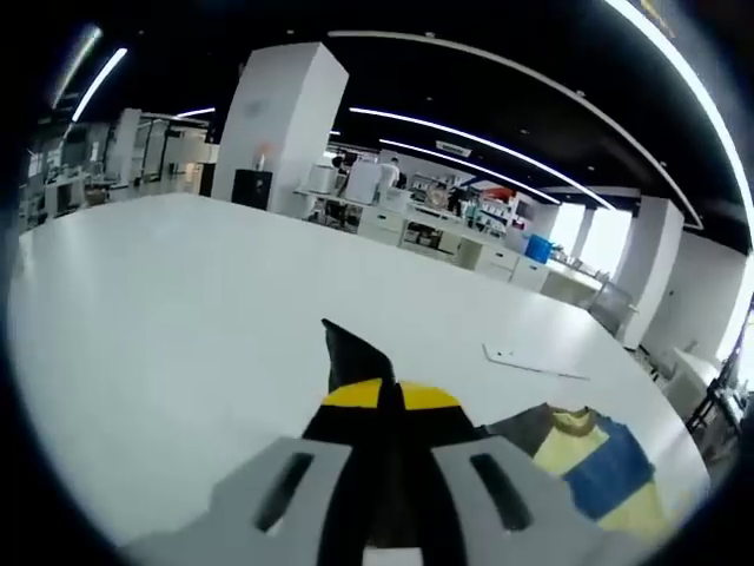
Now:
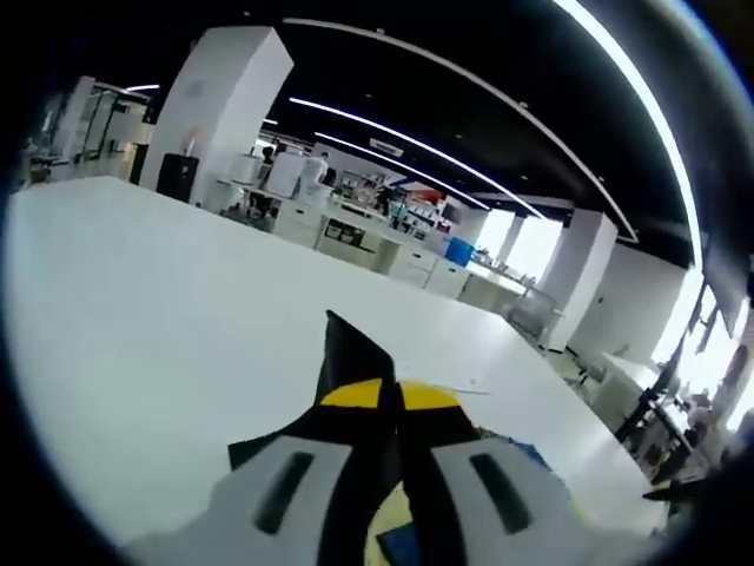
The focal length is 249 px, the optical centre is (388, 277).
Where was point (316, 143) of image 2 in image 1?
[382, 150]
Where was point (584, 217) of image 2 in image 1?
[652, 205]
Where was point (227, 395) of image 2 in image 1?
hidden
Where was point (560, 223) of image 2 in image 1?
[629, 213]
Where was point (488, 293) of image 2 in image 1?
[566, 288]
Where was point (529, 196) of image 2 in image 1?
[597, 187]
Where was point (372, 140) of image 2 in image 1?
[438, 143]
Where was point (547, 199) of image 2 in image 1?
[614, 189]
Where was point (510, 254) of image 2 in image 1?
[583, 248]
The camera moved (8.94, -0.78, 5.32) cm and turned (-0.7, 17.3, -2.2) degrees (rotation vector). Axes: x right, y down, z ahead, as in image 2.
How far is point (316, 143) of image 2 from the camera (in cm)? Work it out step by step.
Match in image 1: (382, 150)
Lens distortion: too large to triangulate
Depth ~ 521.0 cm
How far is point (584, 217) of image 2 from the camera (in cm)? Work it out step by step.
Match in image 1: (652, 205)
Lens distortion: too large to triangulate
Depth ~ 345.2 cm
